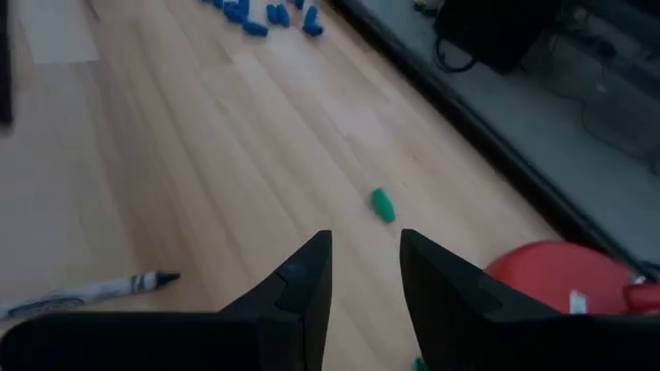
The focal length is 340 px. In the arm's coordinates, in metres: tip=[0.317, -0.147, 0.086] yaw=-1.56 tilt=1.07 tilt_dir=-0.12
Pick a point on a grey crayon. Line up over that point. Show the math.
Grey crayon: at (65, 299)
Going straight down, the gripper lands at: (313, 329)
Error right in the picture ≈ -0.122 m
Error up in the picture ≈ 0.004 m
Picture right, in the arm's axes = (cos(yaw), sin(yaw)) = (cos(-1.56), sin(-1.56)) = (0.011, -1.000)
Picture up, in the arm's axes = (-sin(yaw), cos(yaw)) = (1.000, 0.011)
Move = error right · picture right + error up · picture up = -0.122 · (0.011, -1.000) + 0.004 · (1.000, 0.011) = (0.003, 0.122) m
Goal = tip + move = (0.317, -0.147) + (0.003, 0.122) = (0.320, -0.025) m
Length of the move = √(0.003² + 0.122²) = 0.122 m
Already lined up (within 0.02 m)? 0.122 ≥ 0.02, so no
